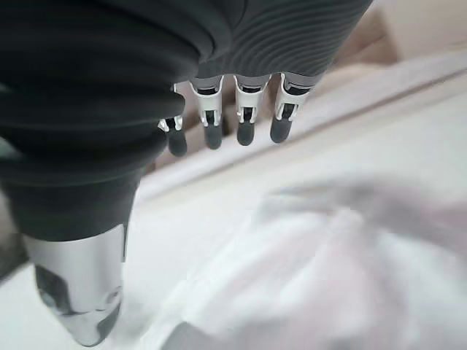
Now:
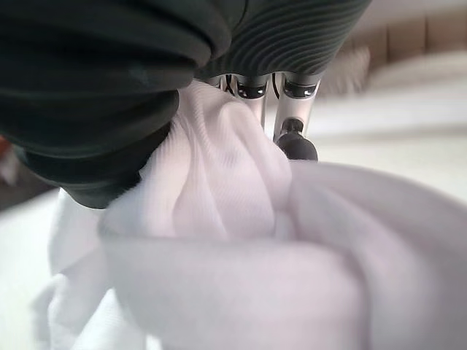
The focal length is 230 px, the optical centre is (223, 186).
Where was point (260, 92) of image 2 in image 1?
on the gripper
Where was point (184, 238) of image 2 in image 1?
out of view
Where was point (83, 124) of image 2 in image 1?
on the gripper
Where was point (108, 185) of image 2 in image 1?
on the gripper
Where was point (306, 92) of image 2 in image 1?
on the gripper
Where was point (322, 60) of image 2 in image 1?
on the gripper
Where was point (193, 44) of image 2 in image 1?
on the gripper
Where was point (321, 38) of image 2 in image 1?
on the gripper
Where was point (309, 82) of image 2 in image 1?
on the gripper
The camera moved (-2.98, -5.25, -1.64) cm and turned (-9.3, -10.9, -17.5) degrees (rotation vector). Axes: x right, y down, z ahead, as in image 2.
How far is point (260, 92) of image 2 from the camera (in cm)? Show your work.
In image 1: it moves with the camera, so can't triangulate
Depth ≈ 10.9 cm
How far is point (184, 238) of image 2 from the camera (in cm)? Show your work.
In image 1: out of view, so can't triangulate
Depth ≈ 8.2 cm
